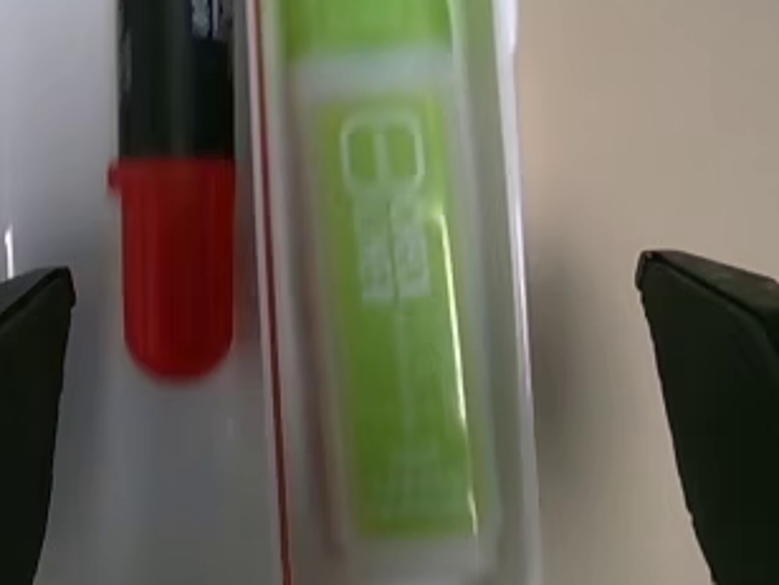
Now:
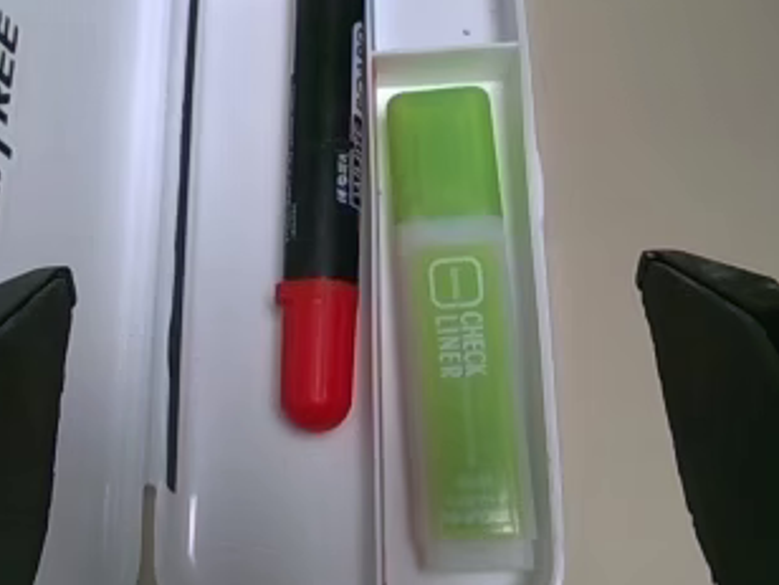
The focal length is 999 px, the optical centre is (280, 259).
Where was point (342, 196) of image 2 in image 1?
[202, 21]
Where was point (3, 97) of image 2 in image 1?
out of view
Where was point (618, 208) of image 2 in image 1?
[622, 16]
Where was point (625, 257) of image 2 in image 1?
[632, 91]
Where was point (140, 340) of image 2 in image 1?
out of view
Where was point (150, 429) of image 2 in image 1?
out of view
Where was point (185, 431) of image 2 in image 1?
out of view
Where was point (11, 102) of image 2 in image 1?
out of view
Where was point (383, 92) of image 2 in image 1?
out of view
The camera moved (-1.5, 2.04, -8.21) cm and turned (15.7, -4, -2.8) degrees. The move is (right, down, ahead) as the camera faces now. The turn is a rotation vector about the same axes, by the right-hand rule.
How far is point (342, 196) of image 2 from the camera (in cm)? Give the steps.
Match in image 1: (202, 21)
Lens distortion: small
Corrected for the turn = (202, 21) rotated by (-15.7, 4, 2.8) degrees = (278, 298)
Shift in y = 298 - 196 = 102 px
Pixels from centre = 298 - 259 = 39 px
Depth = (focal length × move down - pixels from centre × move ahead) / shift = (999 × 2.04 - 39 × (-8.21)) / 102 = (2037.96 - (-320.19)) / 102 = 2358.15 / 102 = 23.1 cm
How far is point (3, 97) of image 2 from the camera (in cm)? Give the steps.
Match in image 1: out of view, so can't triangulate
Depth by eye ≈ 21.1 cm
